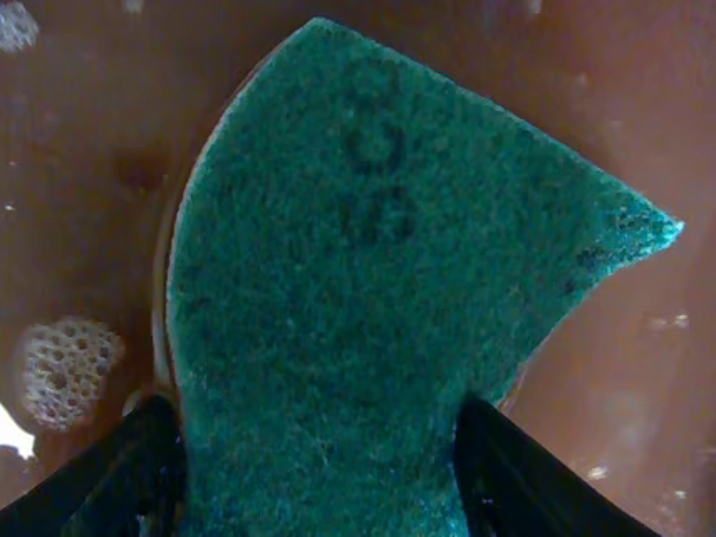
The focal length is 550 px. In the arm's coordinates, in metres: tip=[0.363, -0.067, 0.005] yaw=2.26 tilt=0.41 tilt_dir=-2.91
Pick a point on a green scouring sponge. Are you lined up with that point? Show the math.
Green scouring sponge: at (401, 232)
Where the gripper would land: (312, 428)
Gap right in the picture ≈ 0.012 m
Gap up in the picture ≈ 0.035 m
Picture right, in the arm's axes = (cos(yaw), sin(yaw)) = (cos(2.26), sin(2.26)) = (-0.636, 0.772)
Picture up, in the arm's axes = (-sin(yaw), cos(yaw)) = (-0.772, -0.636)
Move = gap right · picture right + gap up · picture up = 0.012 · (-0.636, 0.772) + 0.035 · (-0.772, -0.636) = (-0.035, -0.013) m
Target = tip + move = (0.363, -0.067) + (-0.035, -0.013) = (0.328, -0.080) m
Distance to move = √((-0.035)² + (-0.013)²) = 0.037 m
Lined up (within 0.02 m)? 0.037 ≥ 0.02, so no
